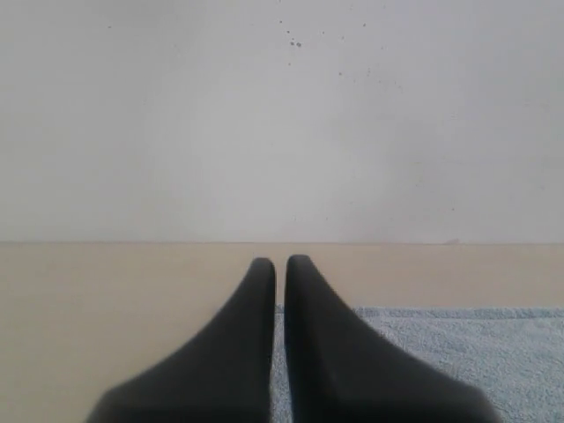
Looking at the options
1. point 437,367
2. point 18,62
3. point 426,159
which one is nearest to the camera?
point 437,367

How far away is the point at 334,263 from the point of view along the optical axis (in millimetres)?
670

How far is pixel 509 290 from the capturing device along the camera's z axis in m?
0.617

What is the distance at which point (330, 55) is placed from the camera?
0.598m

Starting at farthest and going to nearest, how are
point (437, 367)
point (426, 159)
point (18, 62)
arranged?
point (426, 159), point (18, 62), point (437, 367)

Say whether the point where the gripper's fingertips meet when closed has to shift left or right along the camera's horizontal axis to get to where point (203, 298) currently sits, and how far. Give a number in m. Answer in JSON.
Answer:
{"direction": "left", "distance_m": 0.104}

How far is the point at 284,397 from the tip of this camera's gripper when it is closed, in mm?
353

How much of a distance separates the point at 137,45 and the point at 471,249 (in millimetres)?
602

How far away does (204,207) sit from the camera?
68.9 cm

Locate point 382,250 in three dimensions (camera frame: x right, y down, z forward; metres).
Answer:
(0.167, 0.097, 0.714)

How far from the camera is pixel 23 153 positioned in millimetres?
634

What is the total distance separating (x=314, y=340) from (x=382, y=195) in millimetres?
644

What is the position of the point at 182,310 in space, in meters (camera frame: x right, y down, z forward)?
(-0.124, 0.150, 0.552)

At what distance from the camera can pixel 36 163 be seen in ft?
2.105

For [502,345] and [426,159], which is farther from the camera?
[426,159]

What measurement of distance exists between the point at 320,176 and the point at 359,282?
170 millimetres

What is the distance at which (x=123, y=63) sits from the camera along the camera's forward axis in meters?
0.586

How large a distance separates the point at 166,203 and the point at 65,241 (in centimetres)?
17.8

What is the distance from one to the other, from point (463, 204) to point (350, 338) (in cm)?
70.0

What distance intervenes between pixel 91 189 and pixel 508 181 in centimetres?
65.4

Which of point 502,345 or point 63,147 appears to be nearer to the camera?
point 502,345

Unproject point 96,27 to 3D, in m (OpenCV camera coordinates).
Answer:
(-0.237, -0.212, 0.565)

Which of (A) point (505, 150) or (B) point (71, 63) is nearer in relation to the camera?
(B) point (71, 63)

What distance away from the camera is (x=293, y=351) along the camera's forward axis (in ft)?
0.333

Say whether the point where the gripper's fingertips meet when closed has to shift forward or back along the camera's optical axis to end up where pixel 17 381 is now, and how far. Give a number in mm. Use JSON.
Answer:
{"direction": "forward", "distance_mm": 324}

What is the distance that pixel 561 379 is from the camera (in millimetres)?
463

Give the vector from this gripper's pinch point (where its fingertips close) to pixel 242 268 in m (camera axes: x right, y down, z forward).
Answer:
(-0.058, 0.082, 0.529)
